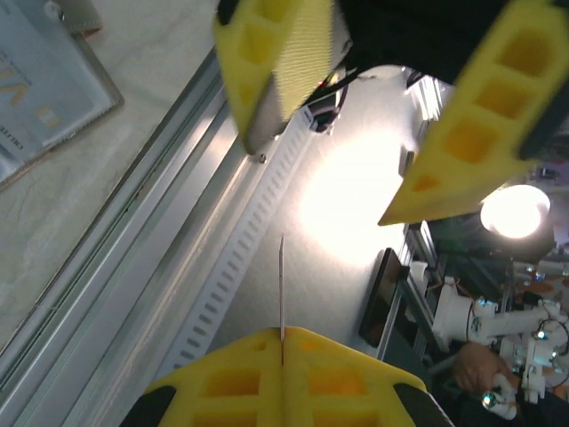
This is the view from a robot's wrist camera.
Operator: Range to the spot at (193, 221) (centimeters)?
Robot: 29.3 cm.
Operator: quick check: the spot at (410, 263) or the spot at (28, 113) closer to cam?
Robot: The spot at (28, 113).
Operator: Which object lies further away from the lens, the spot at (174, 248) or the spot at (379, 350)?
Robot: The spot at (379, 350).
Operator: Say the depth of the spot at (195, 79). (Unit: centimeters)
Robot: 28.3 cm.
